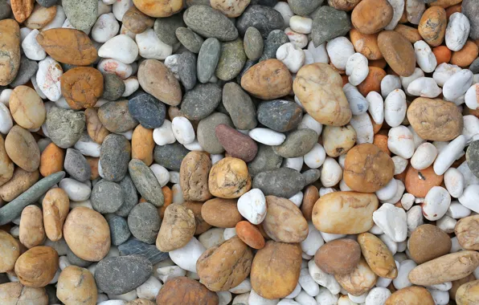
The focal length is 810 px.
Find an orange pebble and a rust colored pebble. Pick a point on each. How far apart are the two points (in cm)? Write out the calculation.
Orange pebble: pixel (51, 160), depth ≈ 66.8 cm
Rust colored pebble: pixel (250, 234), depth ≈ 64.0 cm
Gap in the image plane ≈ 17.4 cm
Depth gap = 66.8 − 64.0 = 2.8 cm
Total distance = √(gap in the image plane² + depth gap²) = √(17.4² + 2.8²) = 17.6 cm
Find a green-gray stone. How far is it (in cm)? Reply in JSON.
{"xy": [145, 182], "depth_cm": 66.8}
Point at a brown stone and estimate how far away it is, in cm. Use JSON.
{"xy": [68, 46], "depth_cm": 65.6}
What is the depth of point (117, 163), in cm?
66.8
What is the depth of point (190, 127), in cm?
66.5
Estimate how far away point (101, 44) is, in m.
0.682
